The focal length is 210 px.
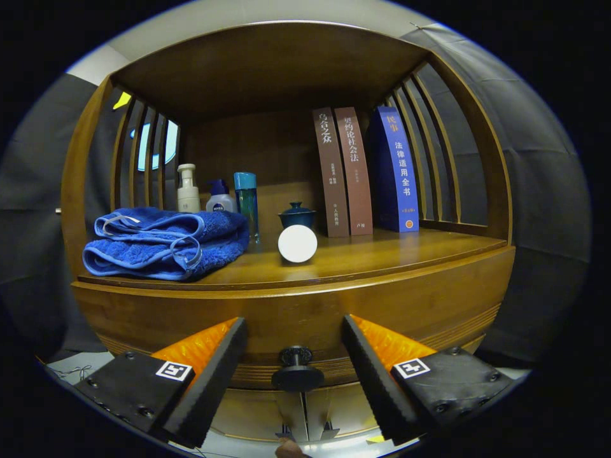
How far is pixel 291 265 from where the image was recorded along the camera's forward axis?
187 millimetres

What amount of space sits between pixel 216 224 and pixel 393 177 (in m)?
0.291

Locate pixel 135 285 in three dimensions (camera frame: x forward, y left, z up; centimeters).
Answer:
(13.3, 15.1, -5.7)

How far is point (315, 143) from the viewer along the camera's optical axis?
0.478 meters

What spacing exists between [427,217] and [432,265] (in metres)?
0.255

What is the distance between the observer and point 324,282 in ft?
0.470

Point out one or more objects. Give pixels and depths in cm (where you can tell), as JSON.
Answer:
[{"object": "dark round knob", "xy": [297, 369]}, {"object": "dark lidded cup", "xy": [298, 216], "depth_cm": 37.1}, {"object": "countertop", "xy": [377, 257], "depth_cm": 18.4}, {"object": "folded blue towel", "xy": [167, 245]}]

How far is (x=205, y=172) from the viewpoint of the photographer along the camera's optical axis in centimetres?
46.6

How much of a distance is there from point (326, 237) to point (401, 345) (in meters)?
0.263

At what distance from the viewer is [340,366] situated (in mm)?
130

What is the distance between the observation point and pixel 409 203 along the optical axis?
323 mm

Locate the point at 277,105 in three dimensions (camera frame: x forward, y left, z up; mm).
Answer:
(436, 64, 359)

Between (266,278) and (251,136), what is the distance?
45.3 centimetres

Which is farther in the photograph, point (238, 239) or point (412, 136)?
point (412, 136)

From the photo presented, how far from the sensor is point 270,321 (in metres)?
0.126

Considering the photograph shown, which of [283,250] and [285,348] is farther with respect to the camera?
[283,250]

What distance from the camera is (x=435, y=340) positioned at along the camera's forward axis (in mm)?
137

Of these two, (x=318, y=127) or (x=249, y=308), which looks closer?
(x=249, y=308)
